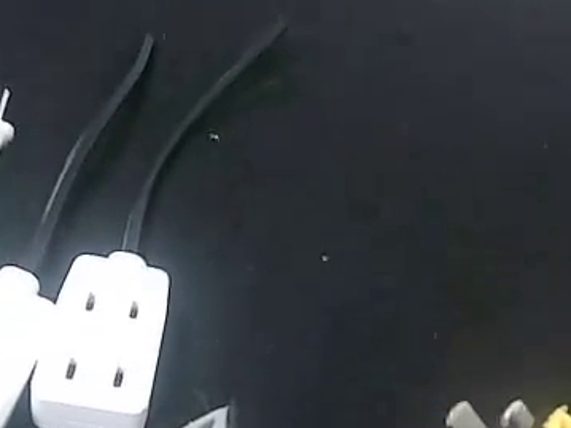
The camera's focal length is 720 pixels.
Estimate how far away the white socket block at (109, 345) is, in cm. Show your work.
Actual size ~ 2.9 cm
Endpoints: (49, 333), (158, 355)
Apparent size = sqrt((158 - 49)**2 + (355 - 333)**2) = 111 px
Depth = focal length * actual size / apparent size = 720 * 2.9 / 111 = 18.8 cm
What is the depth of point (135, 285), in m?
0.208
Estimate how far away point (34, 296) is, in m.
0.201
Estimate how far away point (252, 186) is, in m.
0.265
